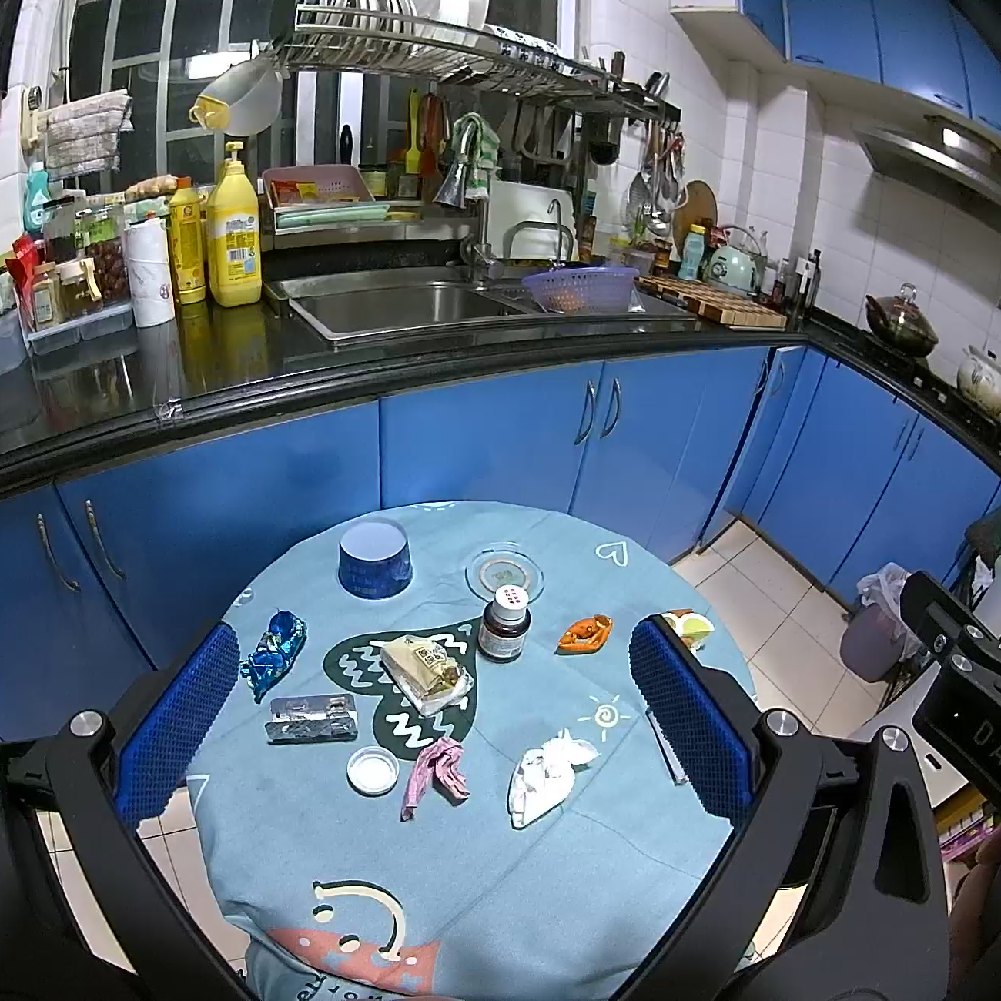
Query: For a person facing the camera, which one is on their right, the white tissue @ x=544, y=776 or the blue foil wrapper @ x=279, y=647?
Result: the blue foil wrapper
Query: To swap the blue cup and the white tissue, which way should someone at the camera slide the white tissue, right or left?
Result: left
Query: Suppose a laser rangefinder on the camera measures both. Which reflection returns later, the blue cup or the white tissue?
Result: the blue cup
